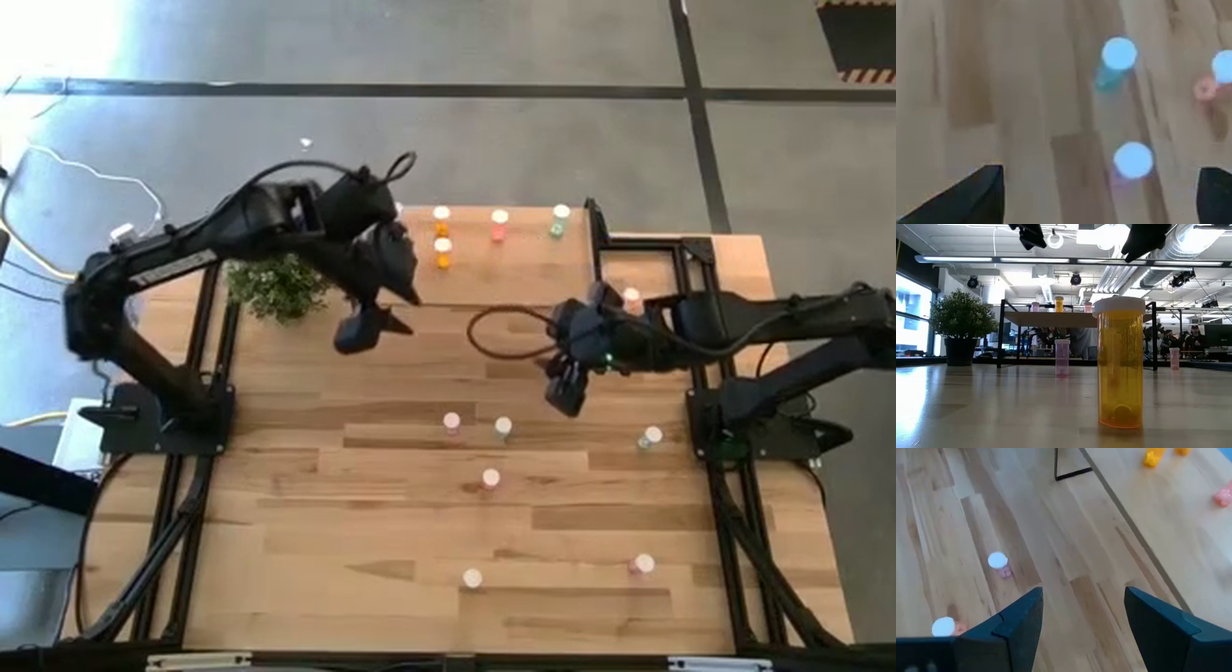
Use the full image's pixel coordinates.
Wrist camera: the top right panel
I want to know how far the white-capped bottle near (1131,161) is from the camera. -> 34.6cm
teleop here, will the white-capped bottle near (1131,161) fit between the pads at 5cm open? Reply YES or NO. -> YES
